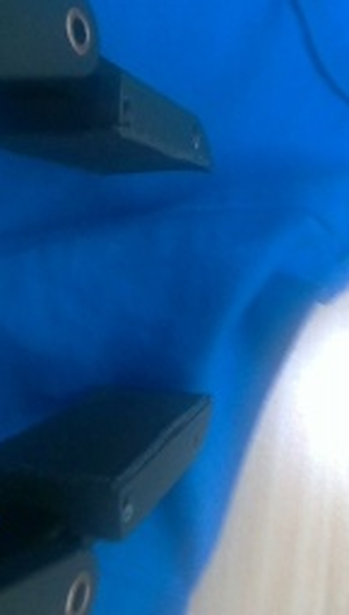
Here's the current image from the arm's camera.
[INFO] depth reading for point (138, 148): 0.077 metres
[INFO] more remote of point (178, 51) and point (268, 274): point (268, 274)
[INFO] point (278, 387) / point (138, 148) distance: 0.088 metres
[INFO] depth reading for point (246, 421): 0.125 metres
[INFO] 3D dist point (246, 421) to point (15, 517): 0.064 metres
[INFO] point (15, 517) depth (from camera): 0.074 metres
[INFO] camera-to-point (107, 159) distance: 0.084 metres
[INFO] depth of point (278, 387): 0.144 metres
